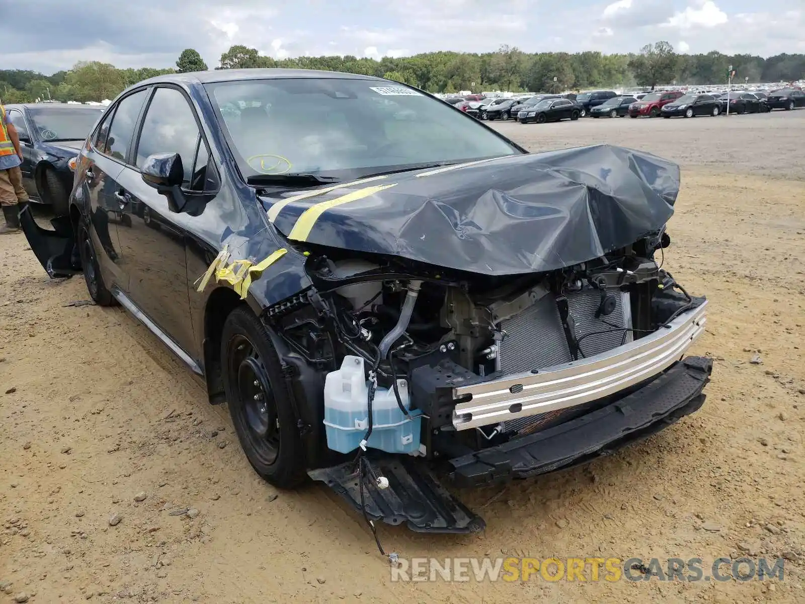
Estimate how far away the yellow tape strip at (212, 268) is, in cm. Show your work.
Opposite edges: (228, 251), (196, 291)
Real size ≈ 24.1 cm
Size in pixels = sqrt((228 - 196)^2 + (291 - 251)^2) = 51 px
Focal length ≈ 640 px
Distance from the camera = focal length * real size / size in pixels = 640 * 24.1 / 51 = 302.4 cm
